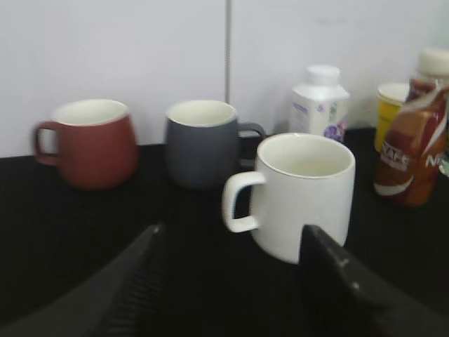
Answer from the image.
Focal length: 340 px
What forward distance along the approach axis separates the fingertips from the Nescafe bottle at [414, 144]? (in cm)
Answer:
22.6
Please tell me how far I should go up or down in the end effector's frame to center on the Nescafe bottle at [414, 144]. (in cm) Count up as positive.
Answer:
-3.5
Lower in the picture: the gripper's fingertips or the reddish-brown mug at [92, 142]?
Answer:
the gripper's fingertips
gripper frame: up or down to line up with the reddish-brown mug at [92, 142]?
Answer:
down
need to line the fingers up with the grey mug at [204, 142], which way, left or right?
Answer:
left
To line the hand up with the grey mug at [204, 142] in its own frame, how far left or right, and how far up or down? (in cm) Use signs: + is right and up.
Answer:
[-2.6, -4.0]
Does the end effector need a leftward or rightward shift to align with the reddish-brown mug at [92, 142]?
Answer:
left
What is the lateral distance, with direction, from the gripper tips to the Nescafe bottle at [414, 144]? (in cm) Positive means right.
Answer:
18.2
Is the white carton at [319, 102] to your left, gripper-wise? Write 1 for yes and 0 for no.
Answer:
0
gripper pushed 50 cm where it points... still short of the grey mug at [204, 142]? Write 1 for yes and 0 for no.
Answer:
0
